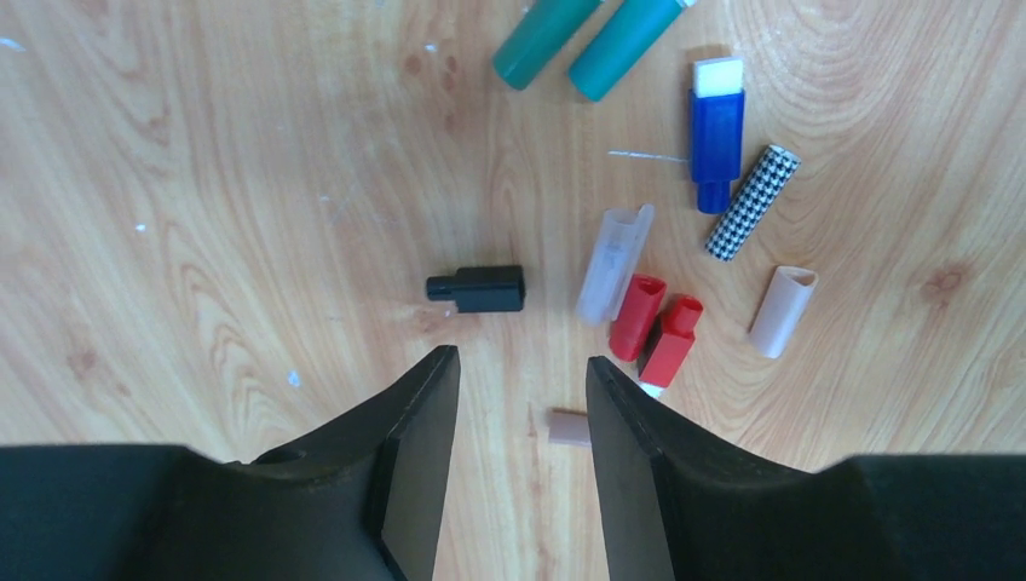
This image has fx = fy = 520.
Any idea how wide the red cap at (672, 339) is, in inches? Roughly 0.5 inches
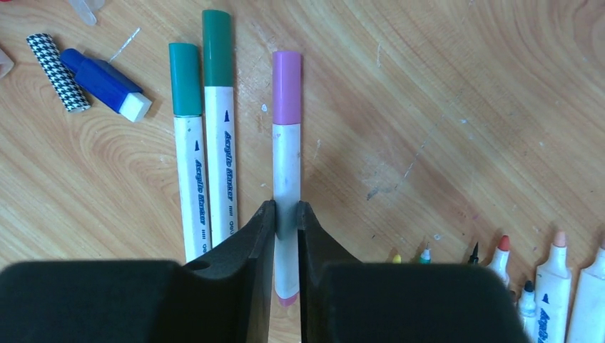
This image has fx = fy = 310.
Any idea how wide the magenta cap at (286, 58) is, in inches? Roughly 0.5 inches
